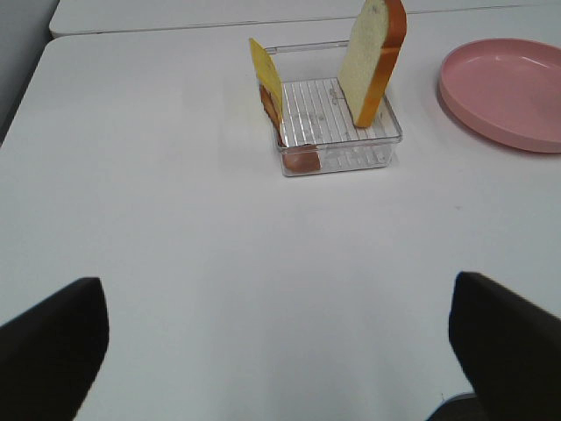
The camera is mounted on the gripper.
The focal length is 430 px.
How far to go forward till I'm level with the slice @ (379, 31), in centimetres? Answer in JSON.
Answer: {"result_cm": 39.3}
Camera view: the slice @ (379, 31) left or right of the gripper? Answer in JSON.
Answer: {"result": "right"}
